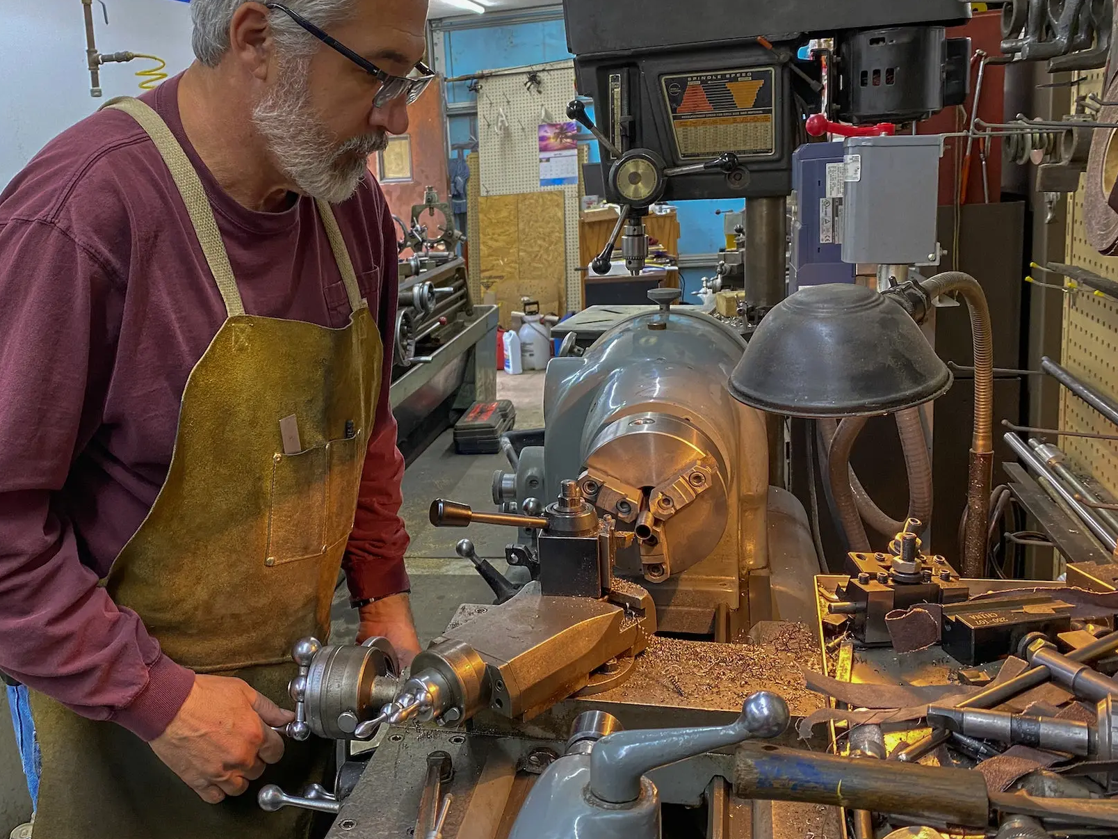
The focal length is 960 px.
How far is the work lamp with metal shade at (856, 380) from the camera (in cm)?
88.5
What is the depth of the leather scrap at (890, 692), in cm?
85.6
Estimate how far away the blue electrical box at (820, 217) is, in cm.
155.1
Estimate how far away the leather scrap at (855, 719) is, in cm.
82.7
